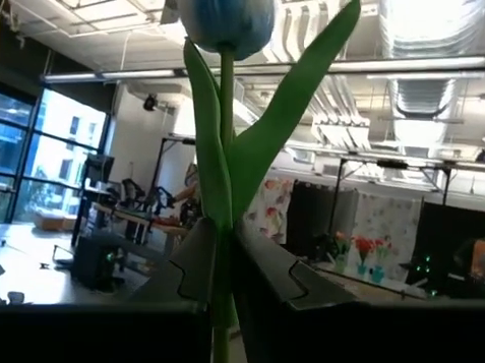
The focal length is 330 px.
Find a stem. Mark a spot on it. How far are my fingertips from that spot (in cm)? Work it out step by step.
Where the fingertips would meet: pixel (228, 237), depth ≈ 10.9 cm
Stem: pixel (226, 108), depth ≈ 10.9 cm
Ahead = object depth − fingertip depth = 10.9 − 10.9 = 0.0 cm
Right of the fingertips ≈ -0.1 cm
Down from the fingertips ≈ -4.2 cm
Straight-line distance = √(ahead² + right² + down²) = √(0.0² + (-0.1)² + (-4.2)²) = 4.2 cm
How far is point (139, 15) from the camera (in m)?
3.32
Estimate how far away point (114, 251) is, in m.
3.53
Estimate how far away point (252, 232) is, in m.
0.09
